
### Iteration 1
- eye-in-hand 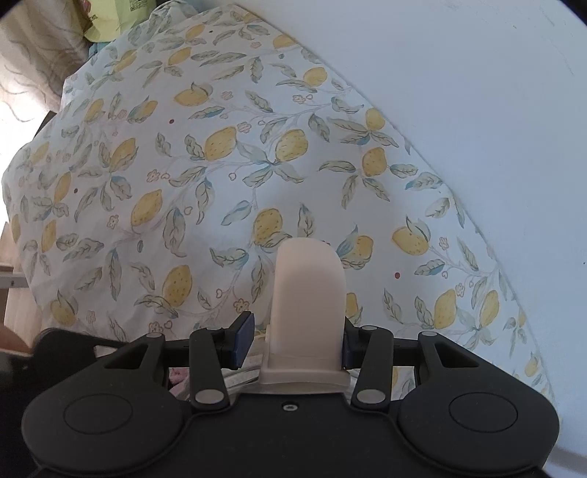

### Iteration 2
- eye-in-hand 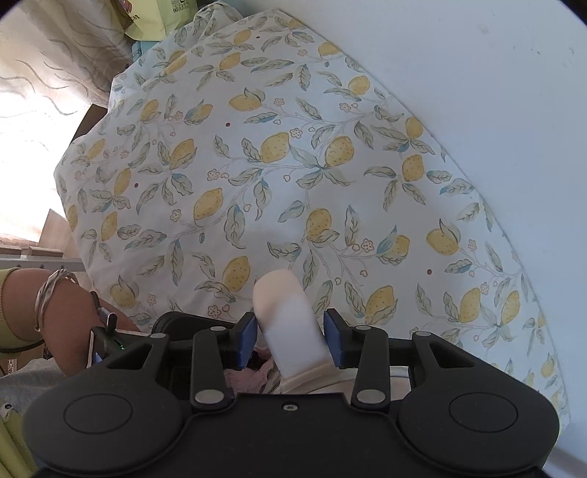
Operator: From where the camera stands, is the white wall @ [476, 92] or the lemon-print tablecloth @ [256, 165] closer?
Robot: the white wall
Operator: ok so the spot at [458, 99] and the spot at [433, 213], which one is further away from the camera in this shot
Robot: the spot at [433, 213]
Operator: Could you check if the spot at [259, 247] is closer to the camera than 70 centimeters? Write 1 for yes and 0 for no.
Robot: 1
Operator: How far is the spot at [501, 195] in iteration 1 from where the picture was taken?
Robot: 22.2 centimeters
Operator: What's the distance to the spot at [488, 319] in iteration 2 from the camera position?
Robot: 27.1 centimeters
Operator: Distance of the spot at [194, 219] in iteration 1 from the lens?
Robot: 25.6 centimeters
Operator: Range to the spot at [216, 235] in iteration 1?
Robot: 25.5 centimeters
